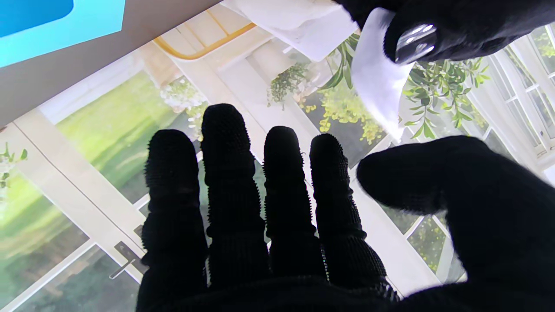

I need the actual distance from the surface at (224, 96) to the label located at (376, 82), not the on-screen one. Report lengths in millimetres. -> 373 millimeters
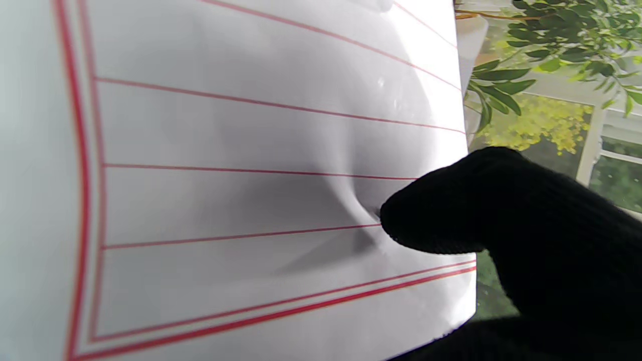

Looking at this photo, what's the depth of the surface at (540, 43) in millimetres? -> 532 millimeters
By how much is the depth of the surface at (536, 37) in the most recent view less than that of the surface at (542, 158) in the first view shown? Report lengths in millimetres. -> 118 millimeters
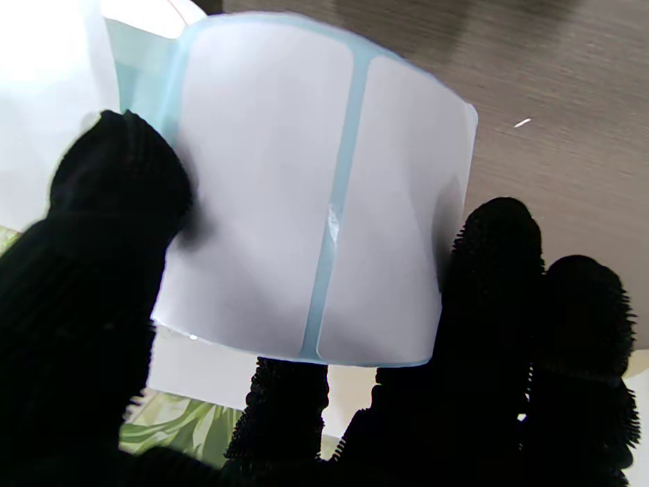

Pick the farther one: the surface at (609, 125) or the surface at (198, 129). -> the surface at (609, 125)
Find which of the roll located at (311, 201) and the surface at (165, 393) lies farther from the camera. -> the surface at (165, 393)
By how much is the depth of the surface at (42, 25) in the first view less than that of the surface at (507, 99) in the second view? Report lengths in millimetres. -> 335 millimeters
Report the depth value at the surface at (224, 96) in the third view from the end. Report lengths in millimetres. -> 437 millimeters
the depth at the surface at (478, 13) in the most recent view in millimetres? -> 121 millimeters
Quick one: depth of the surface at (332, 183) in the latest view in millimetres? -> 85 millimeters
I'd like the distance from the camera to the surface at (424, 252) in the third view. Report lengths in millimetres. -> 93 millimeters
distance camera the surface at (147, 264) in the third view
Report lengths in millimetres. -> 69 millimeters
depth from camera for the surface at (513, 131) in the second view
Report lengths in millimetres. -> 491 millimeters
